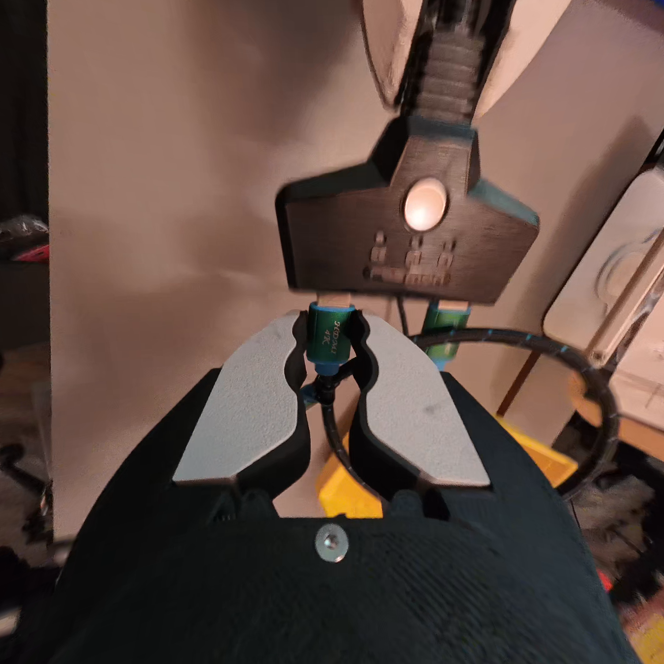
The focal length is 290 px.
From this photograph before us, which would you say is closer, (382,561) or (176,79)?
(382,561)

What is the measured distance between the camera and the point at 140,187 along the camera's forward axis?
248mm

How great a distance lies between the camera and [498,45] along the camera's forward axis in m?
0.089

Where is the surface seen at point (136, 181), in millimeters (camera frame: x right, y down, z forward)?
(-161, -124, 246)

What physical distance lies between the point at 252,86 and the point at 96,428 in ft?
1.208

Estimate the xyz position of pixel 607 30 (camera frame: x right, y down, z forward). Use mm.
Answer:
(270, -293, 294)

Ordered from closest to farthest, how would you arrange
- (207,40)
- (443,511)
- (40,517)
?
1. (443,511)
2. (207,40)
3. (40,517)

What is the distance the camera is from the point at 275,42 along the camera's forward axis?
23.6cm

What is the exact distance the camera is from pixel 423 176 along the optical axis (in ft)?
0.321

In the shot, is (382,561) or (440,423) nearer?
(382,561)

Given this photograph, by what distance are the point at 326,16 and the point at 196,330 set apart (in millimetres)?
291

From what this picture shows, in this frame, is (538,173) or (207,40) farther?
(538,173)

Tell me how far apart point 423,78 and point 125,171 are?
0.827 feet

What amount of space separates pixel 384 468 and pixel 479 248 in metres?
0.088

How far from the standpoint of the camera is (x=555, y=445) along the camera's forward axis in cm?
187.4

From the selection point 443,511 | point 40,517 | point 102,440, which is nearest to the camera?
point 443,511

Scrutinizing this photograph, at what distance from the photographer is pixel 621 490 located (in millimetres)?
2366

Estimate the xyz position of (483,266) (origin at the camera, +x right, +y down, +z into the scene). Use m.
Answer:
(0.059, -0.025, 0.116)

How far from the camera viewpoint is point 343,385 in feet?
1.249

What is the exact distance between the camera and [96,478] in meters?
0.342

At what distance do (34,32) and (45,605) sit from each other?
986 millimetres

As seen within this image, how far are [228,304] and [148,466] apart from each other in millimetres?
254

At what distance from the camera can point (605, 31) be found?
0.294 meters
